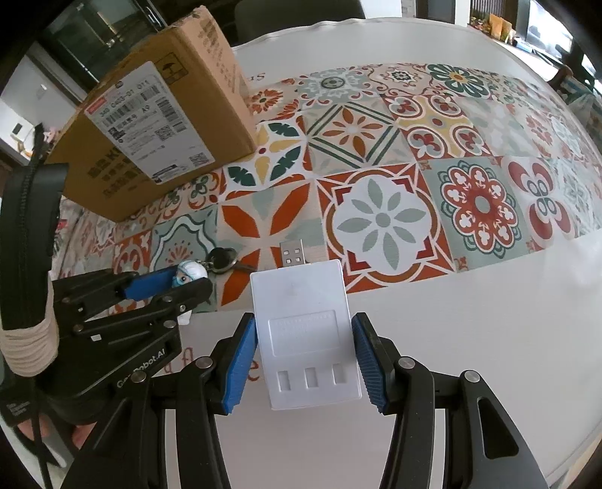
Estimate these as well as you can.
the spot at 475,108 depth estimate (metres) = 0.172
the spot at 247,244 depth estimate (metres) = 0.183
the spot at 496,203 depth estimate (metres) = 0.142
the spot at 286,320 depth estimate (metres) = 0.111
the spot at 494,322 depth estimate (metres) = 0.121
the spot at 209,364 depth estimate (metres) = 0.074
